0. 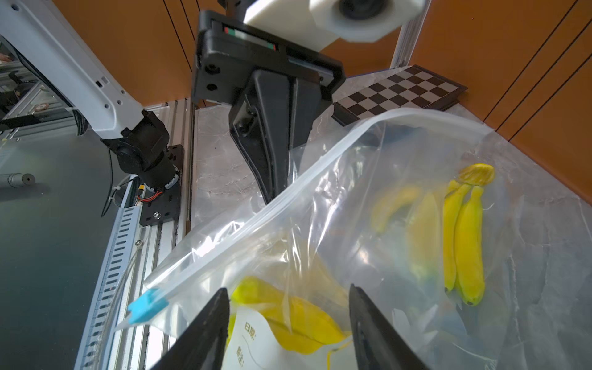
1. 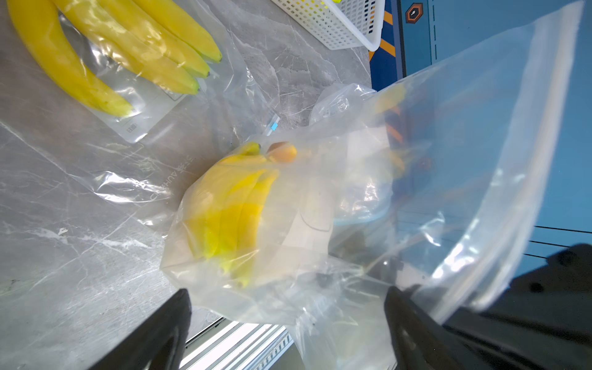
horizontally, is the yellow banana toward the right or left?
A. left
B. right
A
